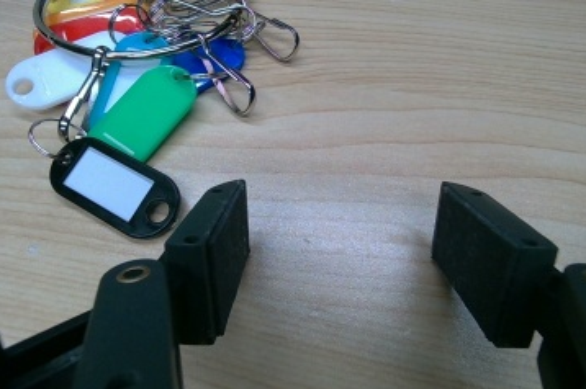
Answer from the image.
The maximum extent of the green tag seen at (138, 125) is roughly 3.6cm.
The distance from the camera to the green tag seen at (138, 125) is 12.1cm.
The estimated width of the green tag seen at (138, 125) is 2.1cm.
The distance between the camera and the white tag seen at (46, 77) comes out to 13.0cm.
